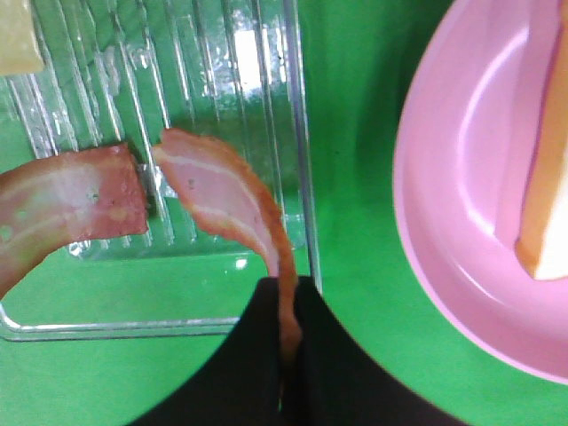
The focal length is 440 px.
Find the distance between the surface at (75, 95) and the camera.
1: 188 mm
2: 290 mm

1

Please tell me the depth of the surface at (539, 174) as seen from the camera.
1: 90 mm
2: 639 mm
3: 173 mm
4: 332 mm

3

From where this photo was taken, how far away is the surface at (415, 119)?
1: 157 mm
2: 488 mm
3: 277 mm
4: 89 mm

1

Determine whether the surface at (563, 106) is positioned at a distance of less than 68 mm from the camera.
1: Yes
2: No

2

camera distance: the surface at (256, 151) less than the surface at (299, 315)?
1: No
2: Yes

1

How far is the surface at (74, 238) from where the picture was taken?
1: 348 mm
2: 574 mm
3: 127 mm
4: 210 mm

4

Kindly provide the distance between the surface at (415, 119) and the surface at (563, 106).
1: 51 mm
2: 11 mm
3: 24 mm

1

